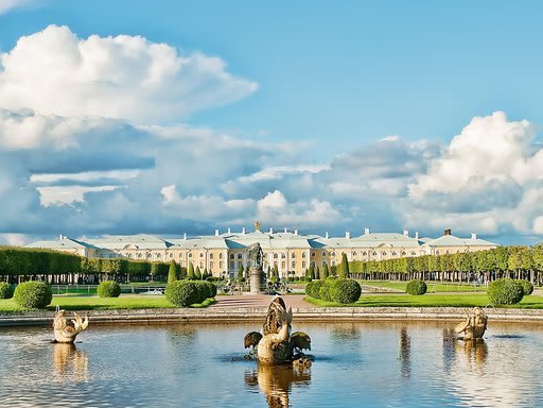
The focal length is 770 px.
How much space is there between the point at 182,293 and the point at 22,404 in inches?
820

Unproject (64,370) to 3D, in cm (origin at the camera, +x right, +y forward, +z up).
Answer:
(-479, 1767, -383)

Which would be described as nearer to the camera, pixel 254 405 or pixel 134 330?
pixel 254 405

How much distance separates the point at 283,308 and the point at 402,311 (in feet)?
46.0

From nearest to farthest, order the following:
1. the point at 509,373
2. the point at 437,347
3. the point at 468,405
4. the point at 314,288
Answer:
the point at 468,405 → the point at 509,373 → the point at 437,347 → the point at 314,288

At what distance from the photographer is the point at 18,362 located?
745 inches

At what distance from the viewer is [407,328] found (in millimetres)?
27040

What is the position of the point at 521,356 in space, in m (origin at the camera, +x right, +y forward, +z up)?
(6.41, 19.59, -3.91)

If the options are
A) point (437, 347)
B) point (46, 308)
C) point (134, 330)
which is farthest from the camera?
point (46, 308)

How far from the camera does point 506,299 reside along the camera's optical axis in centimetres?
3345

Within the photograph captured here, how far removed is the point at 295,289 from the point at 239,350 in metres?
46.0

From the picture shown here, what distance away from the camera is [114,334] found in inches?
1024

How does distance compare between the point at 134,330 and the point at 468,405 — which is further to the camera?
the point at 134,330

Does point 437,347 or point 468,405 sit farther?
point 437,347

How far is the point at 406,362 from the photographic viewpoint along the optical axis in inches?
724

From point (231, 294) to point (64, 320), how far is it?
3127 cm

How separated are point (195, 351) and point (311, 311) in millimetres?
11079

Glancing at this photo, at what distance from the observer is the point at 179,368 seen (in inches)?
696

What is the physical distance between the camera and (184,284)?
115 ft

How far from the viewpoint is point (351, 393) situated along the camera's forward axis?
14450mm

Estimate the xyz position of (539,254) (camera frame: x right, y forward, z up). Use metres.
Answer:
(22.81, 65.21, -4.30)

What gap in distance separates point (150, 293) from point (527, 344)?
35.2 meters

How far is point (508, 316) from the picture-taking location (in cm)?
3008
